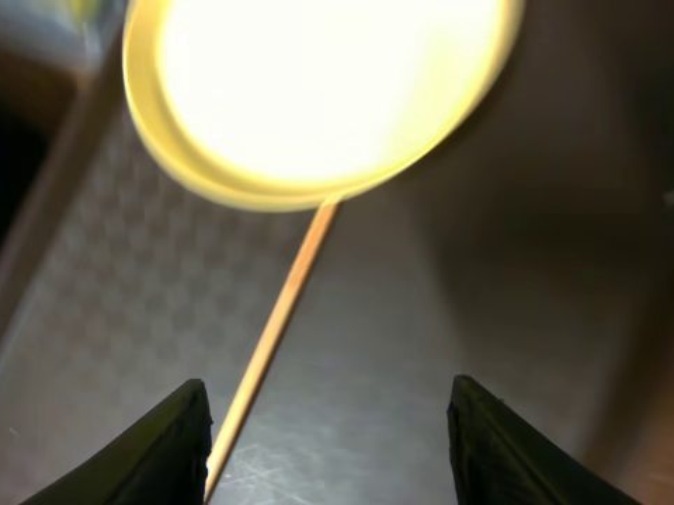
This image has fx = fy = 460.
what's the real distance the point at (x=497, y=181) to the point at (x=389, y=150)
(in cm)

roughly 5.1 centimeters

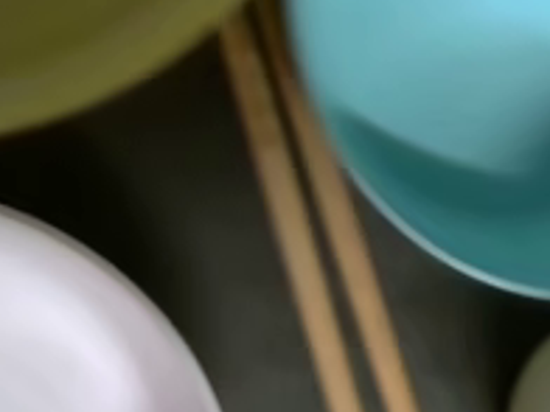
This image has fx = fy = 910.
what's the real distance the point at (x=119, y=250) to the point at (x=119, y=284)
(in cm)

roughly 4.0 centimeters

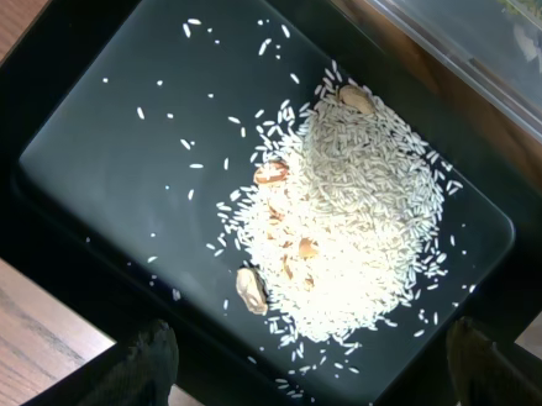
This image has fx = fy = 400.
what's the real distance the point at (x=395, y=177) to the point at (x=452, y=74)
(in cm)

roughly 6.7 centimeters

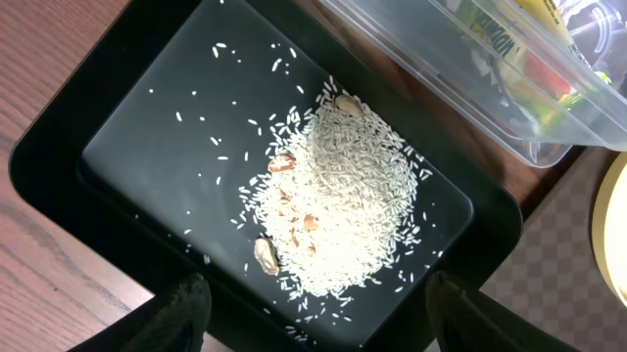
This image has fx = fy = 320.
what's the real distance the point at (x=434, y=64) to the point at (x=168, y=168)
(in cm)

roughly 19.8 centimeters

